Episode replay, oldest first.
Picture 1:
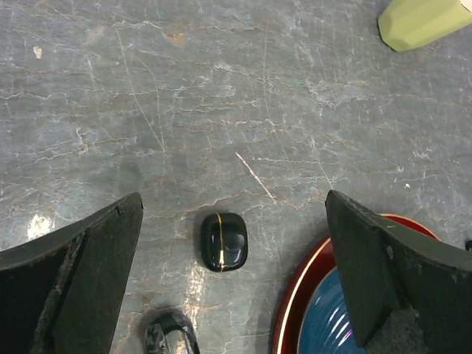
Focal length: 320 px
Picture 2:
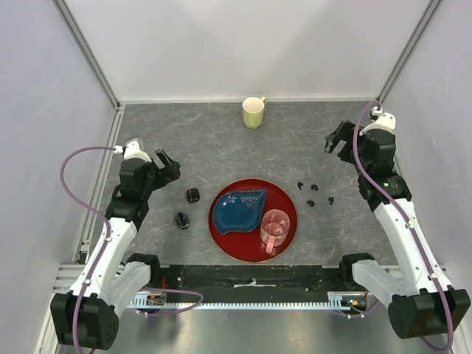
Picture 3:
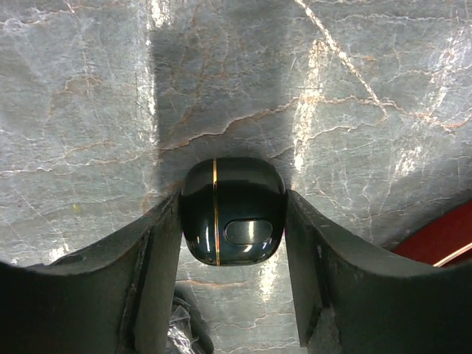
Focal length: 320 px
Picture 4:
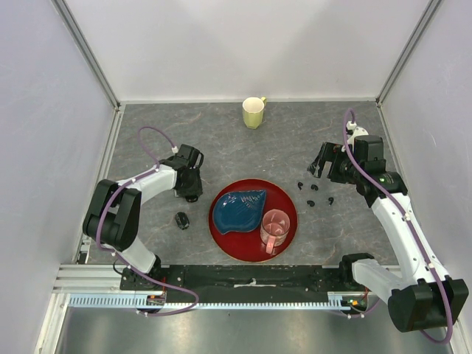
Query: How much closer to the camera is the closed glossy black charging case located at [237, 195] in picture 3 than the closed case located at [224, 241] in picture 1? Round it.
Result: 6 in.
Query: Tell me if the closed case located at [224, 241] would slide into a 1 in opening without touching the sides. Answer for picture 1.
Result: No.
